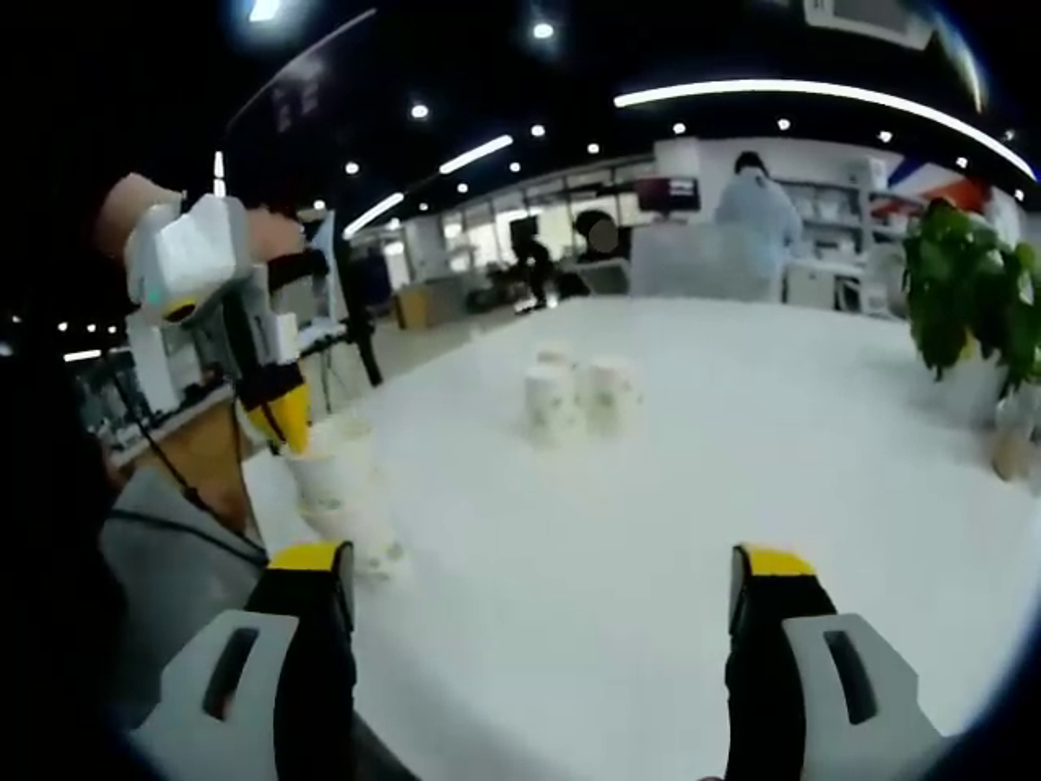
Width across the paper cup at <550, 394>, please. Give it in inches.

2.1

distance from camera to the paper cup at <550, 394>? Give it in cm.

35.9

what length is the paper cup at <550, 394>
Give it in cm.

8.3

